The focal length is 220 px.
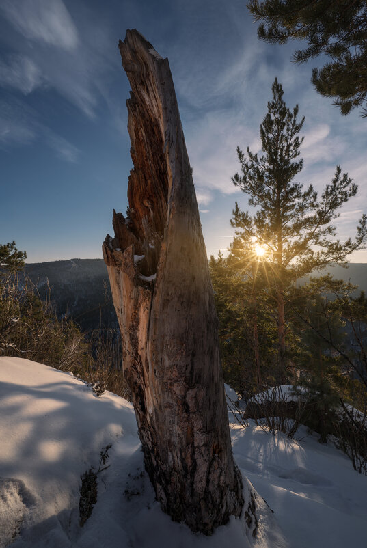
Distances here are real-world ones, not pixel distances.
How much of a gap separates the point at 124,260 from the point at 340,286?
9771mm

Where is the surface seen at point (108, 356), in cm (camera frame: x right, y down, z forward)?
(-204, 224, 595)

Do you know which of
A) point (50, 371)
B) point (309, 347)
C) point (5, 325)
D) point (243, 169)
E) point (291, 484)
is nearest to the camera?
point (291, 484)

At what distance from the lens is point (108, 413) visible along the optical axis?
2.17 meters

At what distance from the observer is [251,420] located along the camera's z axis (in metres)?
5.17

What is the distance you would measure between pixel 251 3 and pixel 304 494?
623cm

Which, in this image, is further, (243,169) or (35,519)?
(243,169)

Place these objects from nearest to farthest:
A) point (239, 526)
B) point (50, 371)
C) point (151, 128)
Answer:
point (239, 526) < point (151, 128) < point (50, 371)

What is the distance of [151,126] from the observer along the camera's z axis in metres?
1.65

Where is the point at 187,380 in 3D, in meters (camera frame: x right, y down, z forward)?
(0.02, 0.61, 1.25)

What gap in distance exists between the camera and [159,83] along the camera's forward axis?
1413mm

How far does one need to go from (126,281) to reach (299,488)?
2587 mm

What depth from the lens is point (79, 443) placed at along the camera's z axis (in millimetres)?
1540

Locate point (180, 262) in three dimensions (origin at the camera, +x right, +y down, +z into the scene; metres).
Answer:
(-0.02, -0.07, 1.32)

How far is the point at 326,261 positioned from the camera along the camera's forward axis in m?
9.38

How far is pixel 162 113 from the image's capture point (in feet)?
4.67

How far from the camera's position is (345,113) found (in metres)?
3.93

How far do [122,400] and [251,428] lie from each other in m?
2.20

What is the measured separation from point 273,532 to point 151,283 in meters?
1.76

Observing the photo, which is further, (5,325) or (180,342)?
(5,325)

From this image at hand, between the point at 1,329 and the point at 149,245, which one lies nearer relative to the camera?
the point at 149,245

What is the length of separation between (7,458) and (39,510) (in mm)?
306

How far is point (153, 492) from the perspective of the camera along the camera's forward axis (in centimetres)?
142
